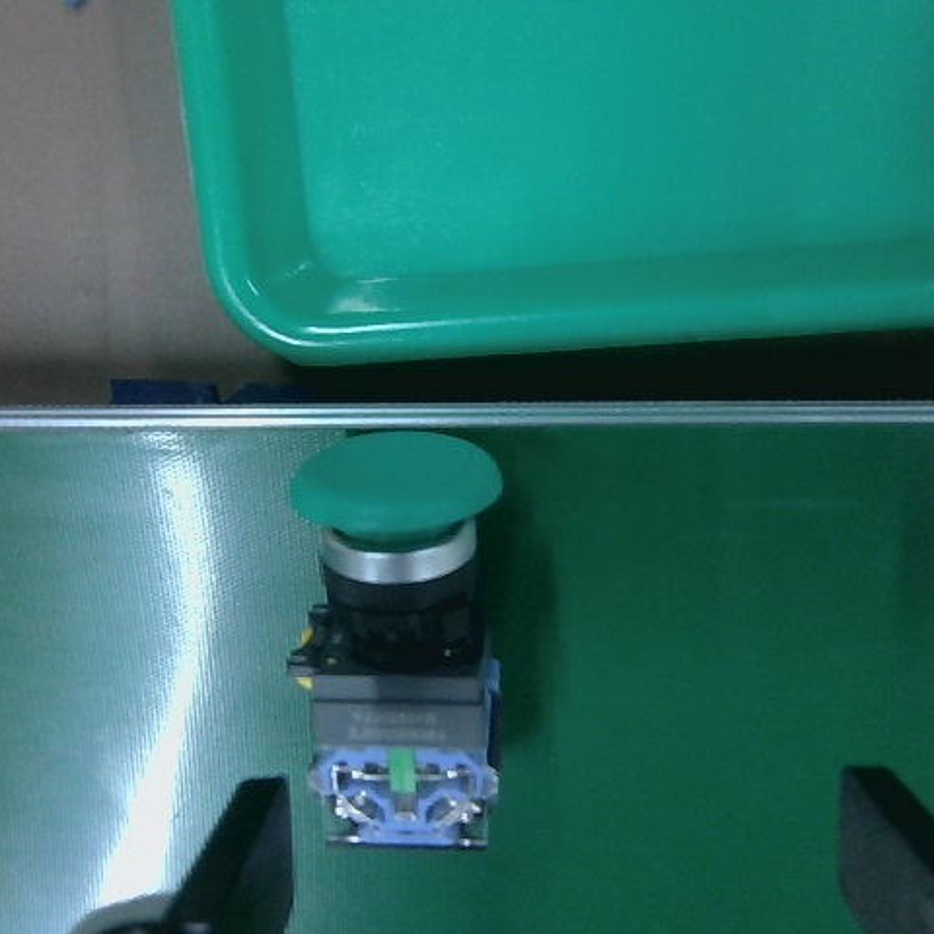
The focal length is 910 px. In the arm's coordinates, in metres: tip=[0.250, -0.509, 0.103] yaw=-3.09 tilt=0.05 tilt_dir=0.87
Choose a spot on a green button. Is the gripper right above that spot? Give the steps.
Green button: at (395, 645)
Going straight down, the gripper lands at: (552, 705)
Offset right in the image ≈ -0.029 m
Offset up in the image ≈ 0.025 m
Image right, in the arm's axes = (cos(yaw), sin(yaw)) = (cos(-3.09), sin(-3.09)) = (-0.999, -0.052)
Image up, in the arm's axes = (-sin(yaw), cos(yaw)) = (0.052, -0.999)
Move = offset right × image right + offset up × image up = -0.029 × (-0.999, -0.052) + 0.025 × (0.052, -0.999) = (0.030, -0.023) m
Target = tip + move = (0.250, -0.509) + (0.030, -0.023) = (0.280, -0.532) m
Distance to move = √(0.030² + (-0.023)²) = 0.038 m
Lined up (within 0.02 m)? 0.038 ≥ 0.02, so no
